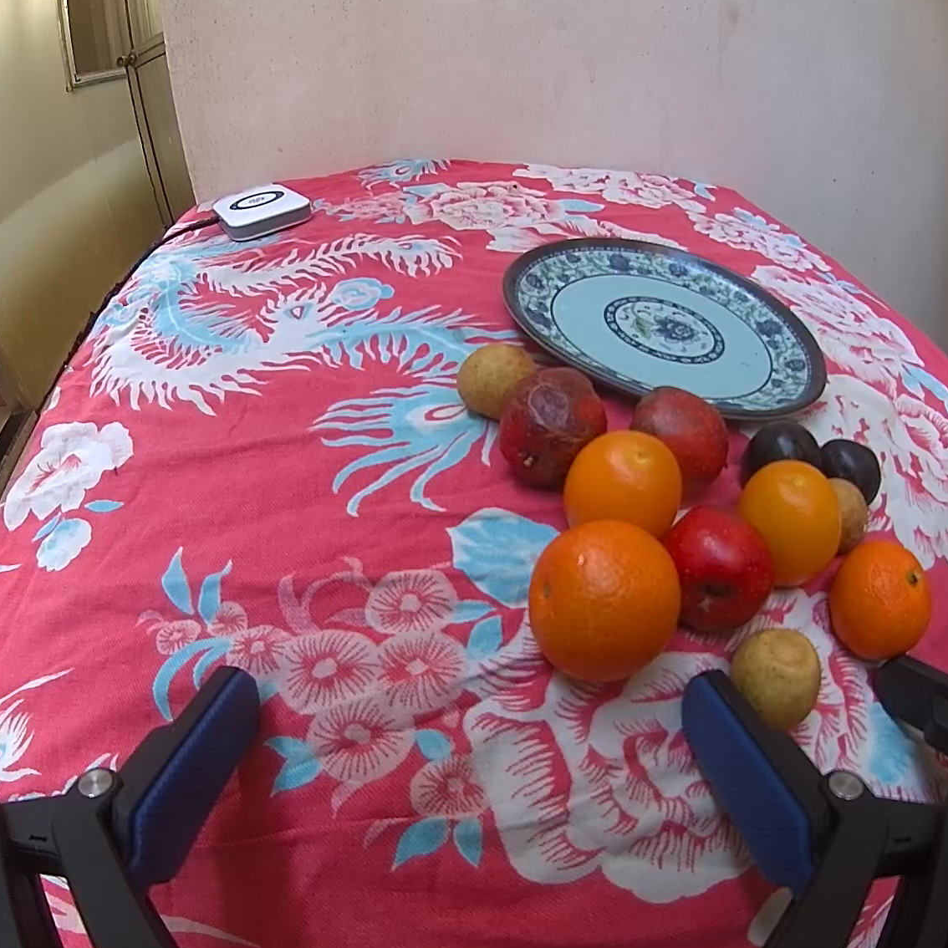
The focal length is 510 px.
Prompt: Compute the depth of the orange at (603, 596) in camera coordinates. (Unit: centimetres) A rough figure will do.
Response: 10 cm

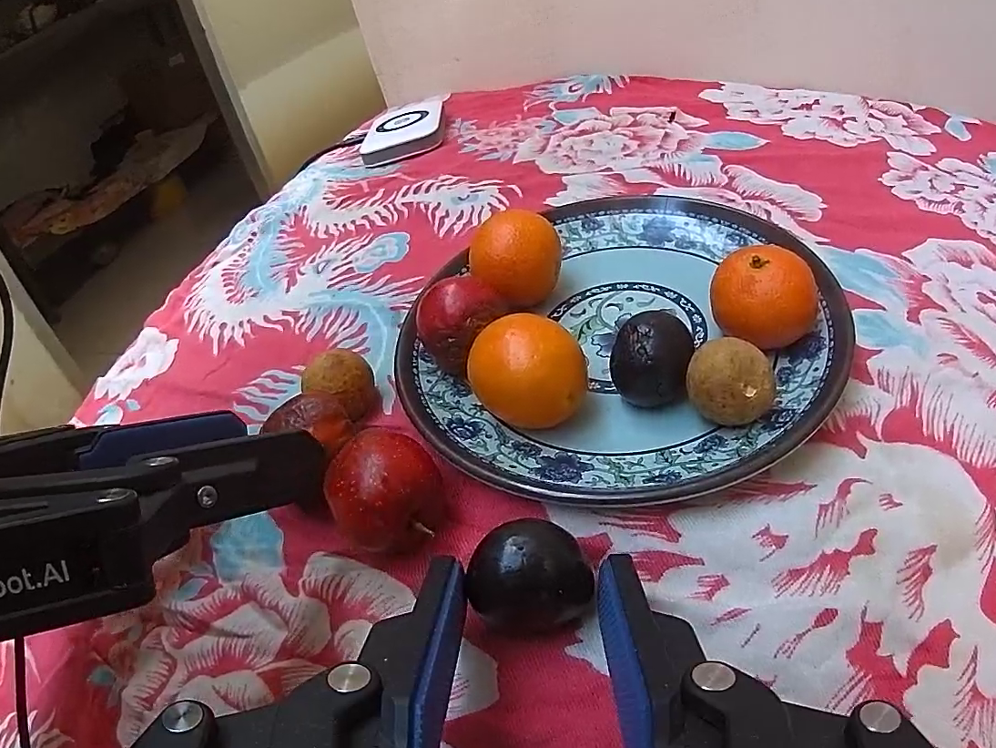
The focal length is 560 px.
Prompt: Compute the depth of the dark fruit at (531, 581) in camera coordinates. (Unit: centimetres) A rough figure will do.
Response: 11 cm

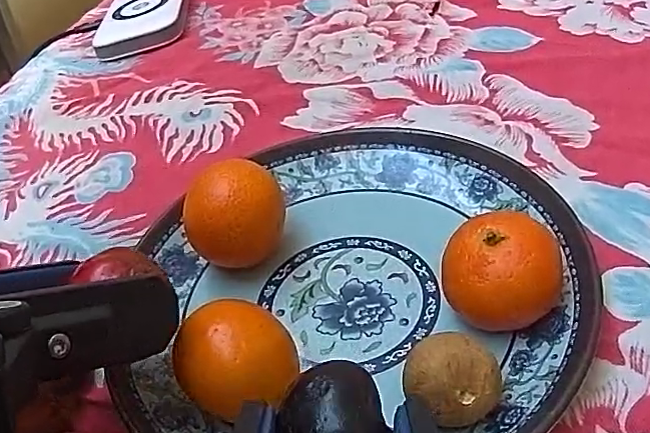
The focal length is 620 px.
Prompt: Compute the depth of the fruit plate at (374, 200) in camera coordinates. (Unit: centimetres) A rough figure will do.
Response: 22 cm

